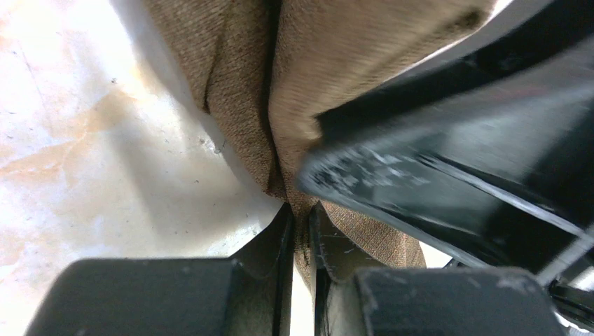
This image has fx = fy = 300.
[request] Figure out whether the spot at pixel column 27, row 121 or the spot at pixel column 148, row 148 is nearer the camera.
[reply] the spot at pixel column 27, row 121
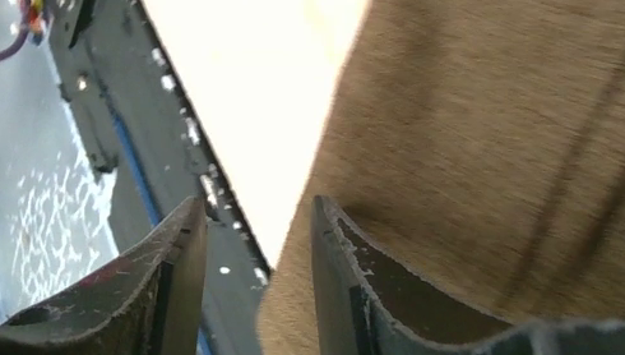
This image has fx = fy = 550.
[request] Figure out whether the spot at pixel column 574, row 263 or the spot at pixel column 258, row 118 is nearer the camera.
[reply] the spot at pixel column 574, row 263
